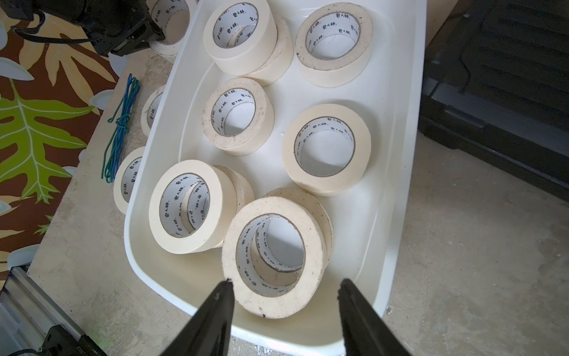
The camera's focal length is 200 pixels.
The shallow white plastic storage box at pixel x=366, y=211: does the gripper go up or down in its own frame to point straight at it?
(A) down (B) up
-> A
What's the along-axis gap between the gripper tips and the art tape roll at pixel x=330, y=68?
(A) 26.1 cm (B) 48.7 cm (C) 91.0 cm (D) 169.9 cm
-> A
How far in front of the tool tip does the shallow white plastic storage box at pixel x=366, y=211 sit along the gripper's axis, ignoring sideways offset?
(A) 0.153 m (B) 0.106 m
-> A
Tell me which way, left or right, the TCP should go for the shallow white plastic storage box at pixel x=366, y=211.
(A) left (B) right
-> B
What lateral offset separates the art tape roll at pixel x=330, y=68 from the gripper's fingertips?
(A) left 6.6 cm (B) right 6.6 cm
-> B
